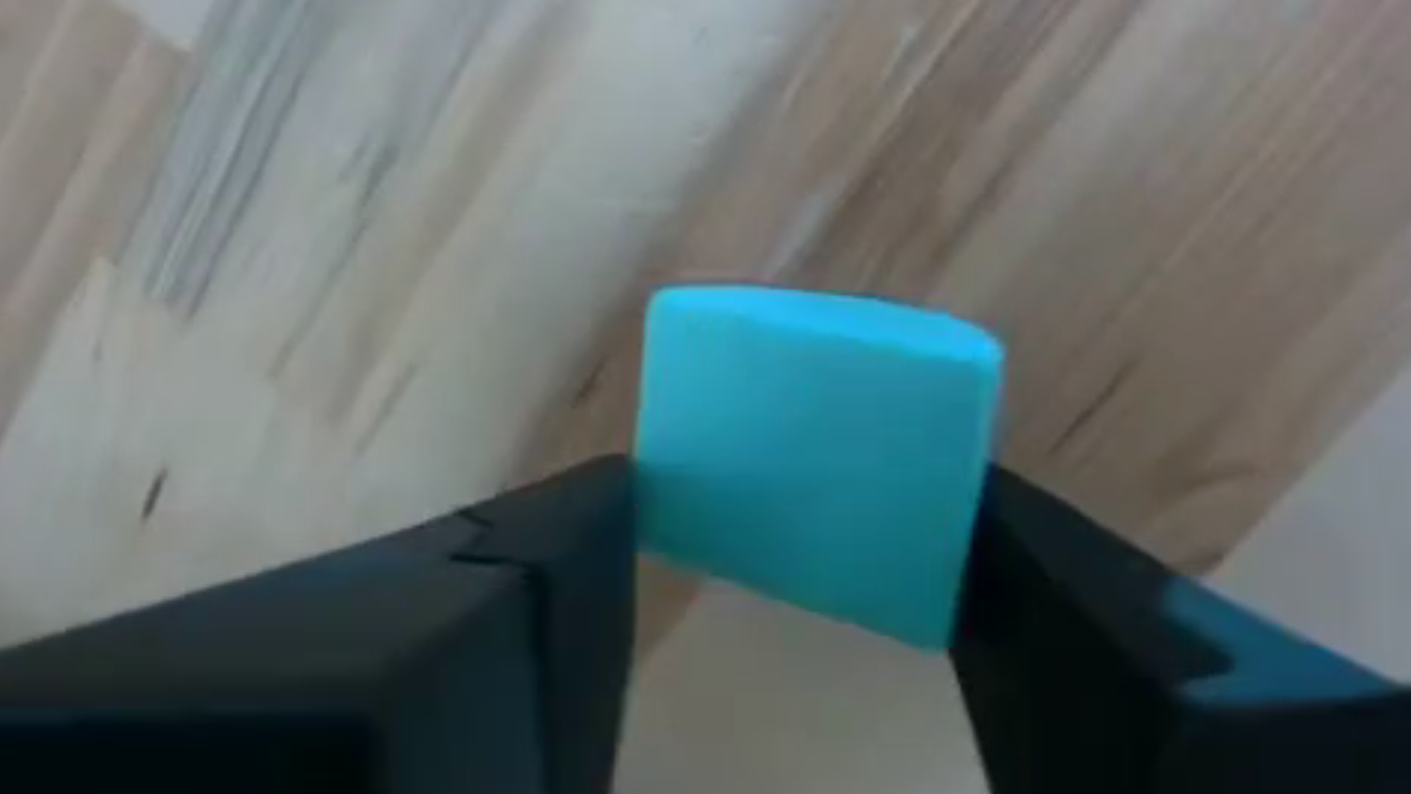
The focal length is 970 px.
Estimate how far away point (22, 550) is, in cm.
13.3
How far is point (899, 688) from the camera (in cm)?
11.6
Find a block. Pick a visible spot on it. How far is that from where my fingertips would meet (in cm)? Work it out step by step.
Where the fingertips would meet: pixel (785, 506), depth ≈ 11.0 cm
Block: pixel (815, 395), depth ≈ 8.7 cm
Ahead = object depth - fingertip depth = 8.7 - 11.0 = -2.3 cm
Right of the fingertips ≈ 0.1 cm
Down from the fingertips ≈ -1.4 cm
Total distance = sqrt(ahead^2 + right^2 + down^2) = sqrt((-2.3)^2 + 0.1^2 + (-1.4)^2) = 2.7 cm
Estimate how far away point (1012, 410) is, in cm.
10.7
